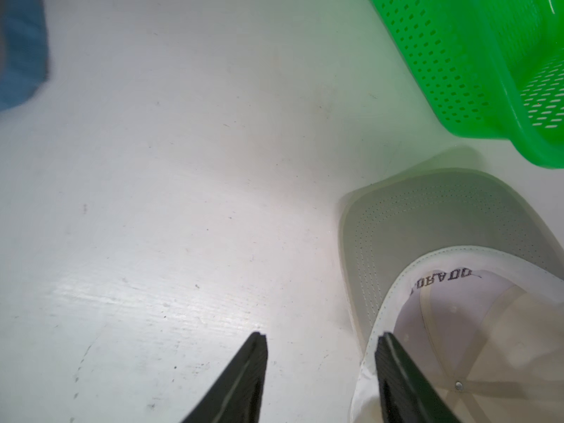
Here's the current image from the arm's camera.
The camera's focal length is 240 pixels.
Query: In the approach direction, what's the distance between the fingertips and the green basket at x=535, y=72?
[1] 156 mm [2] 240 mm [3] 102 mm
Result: [2] 240 mm
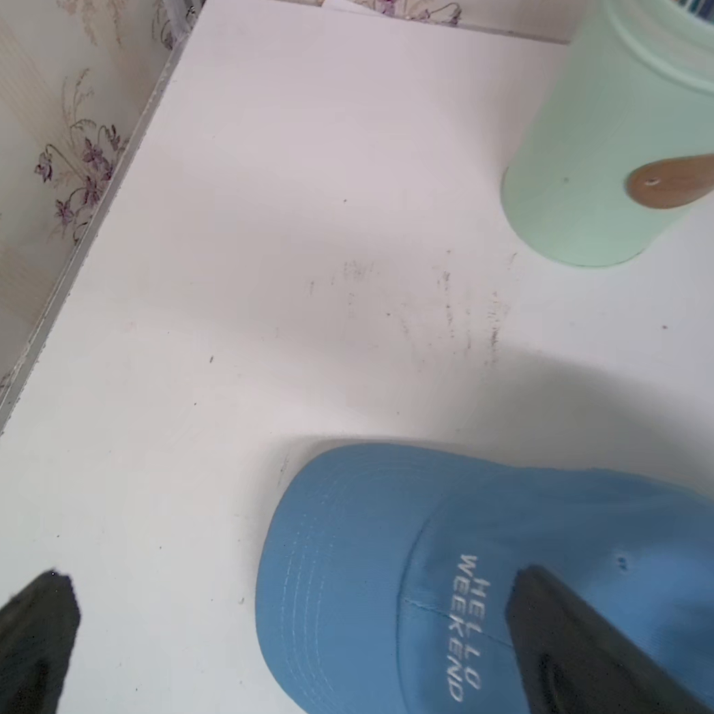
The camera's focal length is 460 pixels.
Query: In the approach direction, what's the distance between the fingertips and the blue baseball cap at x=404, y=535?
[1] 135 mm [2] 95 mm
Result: [2] 95 mm
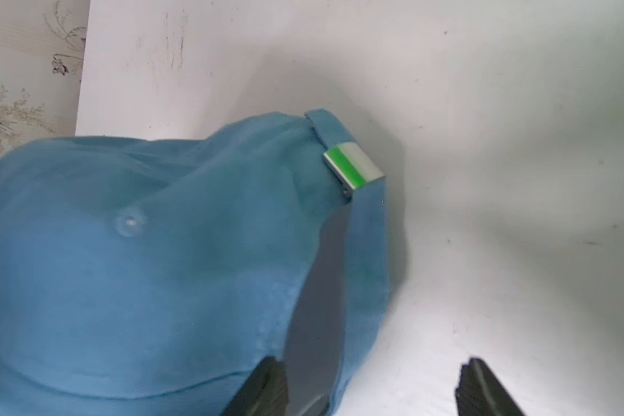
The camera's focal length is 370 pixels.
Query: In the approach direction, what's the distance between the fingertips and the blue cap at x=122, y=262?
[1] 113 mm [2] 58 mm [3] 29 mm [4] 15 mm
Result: [4] 15 mm
